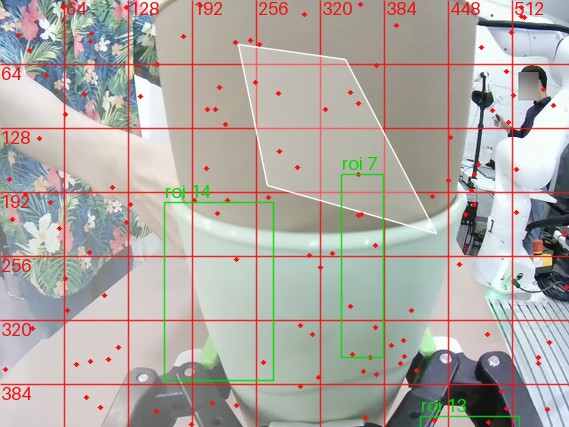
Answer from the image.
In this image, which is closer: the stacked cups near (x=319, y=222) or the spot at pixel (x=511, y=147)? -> stacked cups near (x=319, y=222)
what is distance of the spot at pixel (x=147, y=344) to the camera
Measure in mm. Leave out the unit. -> 352
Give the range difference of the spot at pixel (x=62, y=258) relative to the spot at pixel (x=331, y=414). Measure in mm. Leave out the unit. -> 394
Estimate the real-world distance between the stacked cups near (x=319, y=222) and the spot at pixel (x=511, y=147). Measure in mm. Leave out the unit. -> 819
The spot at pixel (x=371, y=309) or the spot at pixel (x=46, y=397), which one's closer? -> spot at pixel (x=371, y=309)
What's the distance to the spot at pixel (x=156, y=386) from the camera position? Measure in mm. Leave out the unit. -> 84
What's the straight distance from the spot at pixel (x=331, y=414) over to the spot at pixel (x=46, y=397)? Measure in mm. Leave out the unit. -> 340
